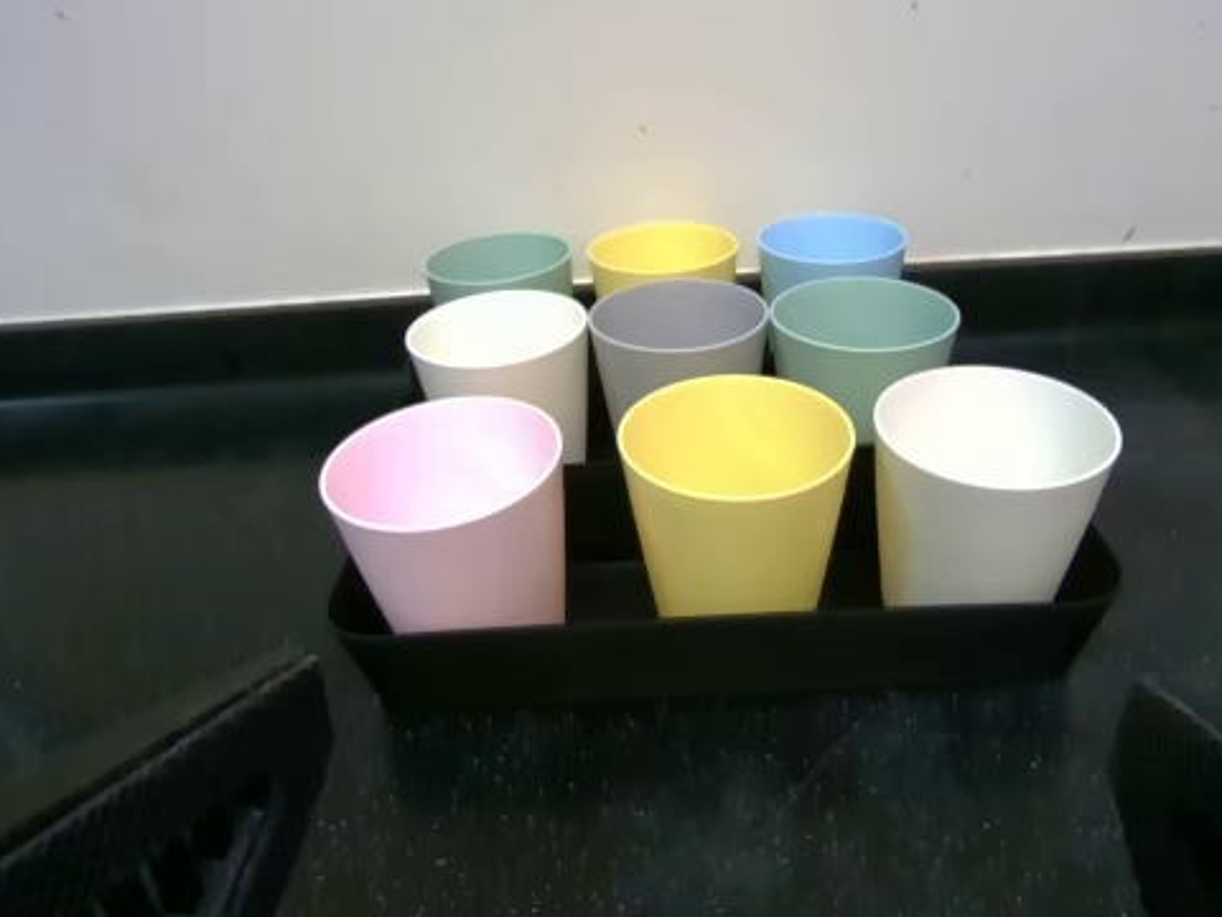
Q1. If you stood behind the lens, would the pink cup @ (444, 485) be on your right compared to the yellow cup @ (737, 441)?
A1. no

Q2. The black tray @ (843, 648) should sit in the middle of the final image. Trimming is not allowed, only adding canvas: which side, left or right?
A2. right

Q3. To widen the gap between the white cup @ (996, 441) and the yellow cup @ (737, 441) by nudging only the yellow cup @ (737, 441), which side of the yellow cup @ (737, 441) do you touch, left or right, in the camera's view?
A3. right

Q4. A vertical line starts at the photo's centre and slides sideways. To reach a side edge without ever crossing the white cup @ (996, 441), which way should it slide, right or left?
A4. left

